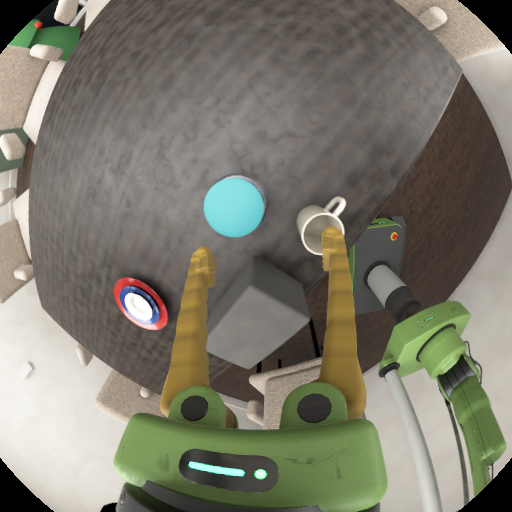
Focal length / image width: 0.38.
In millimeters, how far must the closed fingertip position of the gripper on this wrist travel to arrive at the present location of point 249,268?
219

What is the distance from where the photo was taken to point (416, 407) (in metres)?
1.003

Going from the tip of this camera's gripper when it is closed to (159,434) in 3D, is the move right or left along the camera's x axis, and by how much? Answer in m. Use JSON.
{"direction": "left", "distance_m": 0.031}

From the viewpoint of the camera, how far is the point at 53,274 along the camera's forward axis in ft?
1.745

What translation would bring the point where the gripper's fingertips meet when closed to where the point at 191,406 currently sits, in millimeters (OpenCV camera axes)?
(-29, 52, -128)

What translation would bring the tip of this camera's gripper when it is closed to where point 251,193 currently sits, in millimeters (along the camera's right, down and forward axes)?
(-17, -101, 155)

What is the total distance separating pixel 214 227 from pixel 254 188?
0.341 ft

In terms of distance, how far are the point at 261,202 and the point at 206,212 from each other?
0.336 feet

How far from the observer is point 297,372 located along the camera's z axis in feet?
3.404

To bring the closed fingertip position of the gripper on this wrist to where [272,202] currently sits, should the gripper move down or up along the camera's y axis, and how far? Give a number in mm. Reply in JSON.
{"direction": "up", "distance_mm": 101}

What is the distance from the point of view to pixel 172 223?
414mm

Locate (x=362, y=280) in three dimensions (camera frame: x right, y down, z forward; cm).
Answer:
(62.3, 14.3, 102.8)

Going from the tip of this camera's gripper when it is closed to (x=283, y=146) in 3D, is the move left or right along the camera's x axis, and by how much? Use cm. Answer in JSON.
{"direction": "right", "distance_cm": 4.3}

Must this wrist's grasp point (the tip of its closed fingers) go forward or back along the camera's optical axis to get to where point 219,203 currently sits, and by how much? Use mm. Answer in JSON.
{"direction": "forward", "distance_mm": 165}

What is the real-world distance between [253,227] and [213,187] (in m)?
0.103

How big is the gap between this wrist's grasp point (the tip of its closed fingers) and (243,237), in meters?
0.251

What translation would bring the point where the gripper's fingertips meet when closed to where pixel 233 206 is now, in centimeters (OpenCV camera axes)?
(-4.9, -8.1, 16.6)

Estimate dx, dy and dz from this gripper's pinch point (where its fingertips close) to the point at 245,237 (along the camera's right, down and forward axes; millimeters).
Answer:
(-32, -33, 246)

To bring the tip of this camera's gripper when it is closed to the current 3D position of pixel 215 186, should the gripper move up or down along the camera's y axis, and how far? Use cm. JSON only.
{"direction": "up", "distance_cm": 11.6}

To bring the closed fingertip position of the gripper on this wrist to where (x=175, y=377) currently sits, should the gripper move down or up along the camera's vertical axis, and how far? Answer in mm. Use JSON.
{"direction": "down", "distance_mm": 51}
